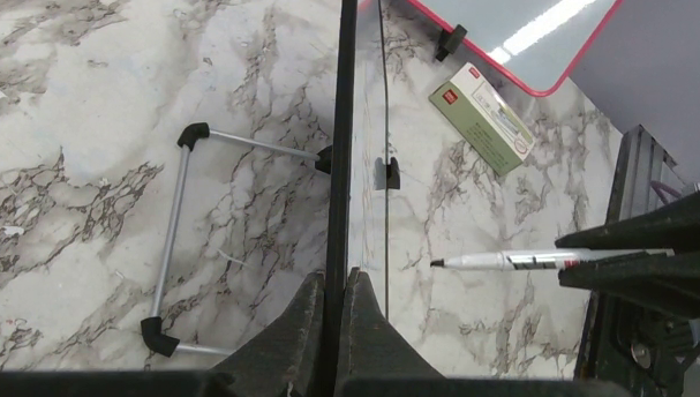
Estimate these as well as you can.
In this picture, how far from the camera is the spot at pixel 479,261 (centimetres)?
Answer: ~23.7 cm
Need to know the nearer one: the spot at pixel 278,336 or the spot at pixel 541,384.
Answer: the spot at pixel 541,384
What's the camera's distance to the spot at pixel 305,238 (centimetres)?
Answer: ~36.1 cm
How far off is the spot at pixel 411,104 from whoever took this picture (centimetres)?
Answer: ~49.3 cm
